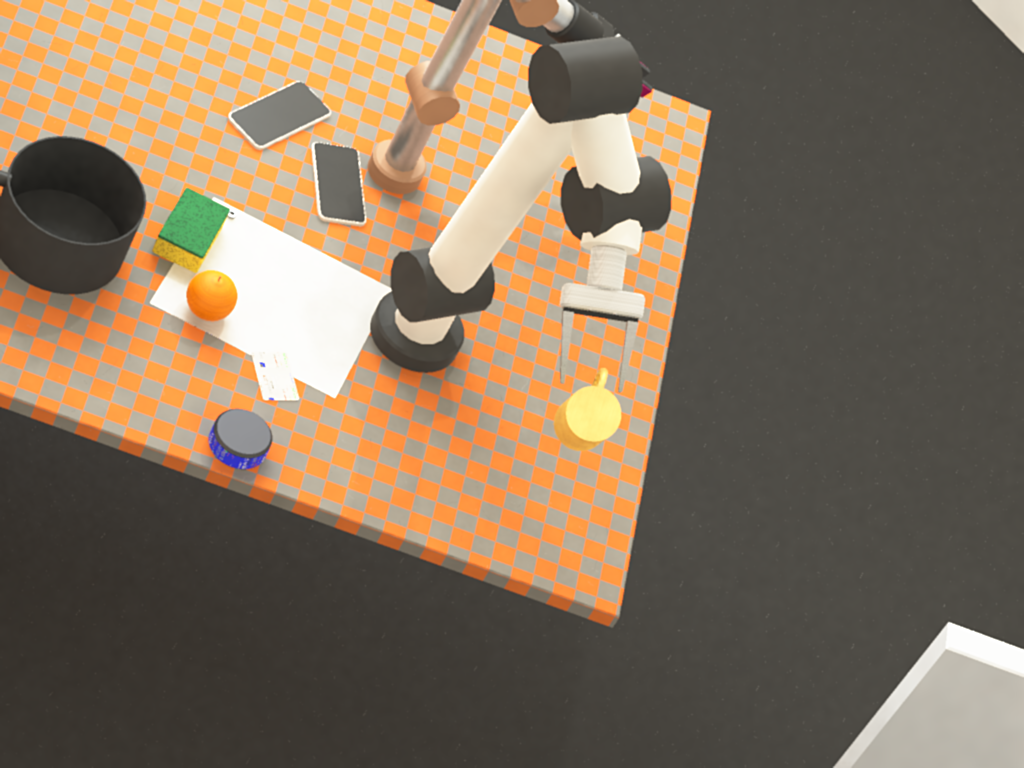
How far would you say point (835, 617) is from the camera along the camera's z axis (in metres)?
5.94

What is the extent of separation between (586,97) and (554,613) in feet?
5.41

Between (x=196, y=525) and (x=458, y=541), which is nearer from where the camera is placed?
(x=458, y=541)

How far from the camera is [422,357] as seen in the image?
15.578ft

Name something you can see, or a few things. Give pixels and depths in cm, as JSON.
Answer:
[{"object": "mug", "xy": [588, 416], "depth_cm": 436.7}, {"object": "sponge", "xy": [191, 230], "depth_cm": 473.7}]

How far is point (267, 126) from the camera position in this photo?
16.287ft

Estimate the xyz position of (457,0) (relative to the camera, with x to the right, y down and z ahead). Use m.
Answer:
(-0.110, -0.774, 6.608)

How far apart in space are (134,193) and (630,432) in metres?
0.81

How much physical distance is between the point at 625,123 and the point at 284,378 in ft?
2.17

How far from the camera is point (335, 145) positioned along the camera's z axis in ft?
16.37

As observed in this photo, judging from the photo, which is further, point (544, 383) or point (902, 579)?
point (902, 579)

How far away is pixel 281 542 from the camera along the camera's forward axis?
18.411 ft

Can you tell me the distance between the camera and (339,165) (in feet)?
16.29

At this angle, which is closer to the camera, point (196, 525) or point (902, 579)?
point (196, 525)

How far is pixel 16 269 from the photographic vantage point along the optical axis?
461.9cm

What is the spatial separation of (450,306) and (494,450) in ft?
0.73

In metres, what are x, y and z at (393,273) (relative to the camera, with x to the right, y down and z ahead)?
(-0.171, -0.159, 4.720)

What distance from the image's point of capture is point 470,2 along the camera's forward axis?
15.450 ft
